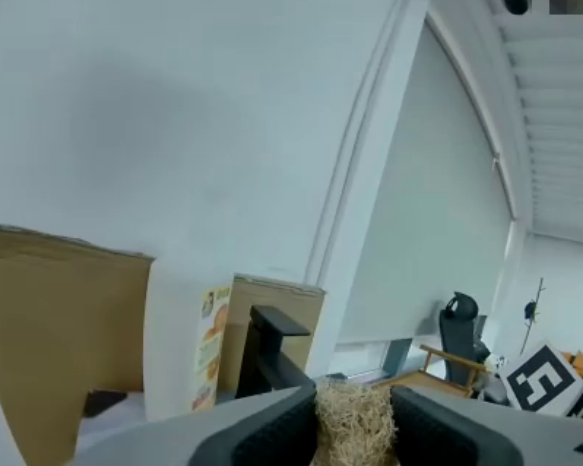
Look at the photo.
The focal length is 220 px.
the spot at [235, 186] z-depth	39.8 centimetres
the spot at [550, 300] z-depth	199.3 centimetres
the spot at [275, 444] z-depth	6.0 centimetres
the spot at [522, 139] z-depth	152.7 centimetres
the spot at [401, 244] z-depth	95.0 centimetres
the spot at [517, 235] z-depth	257.8 centimetres
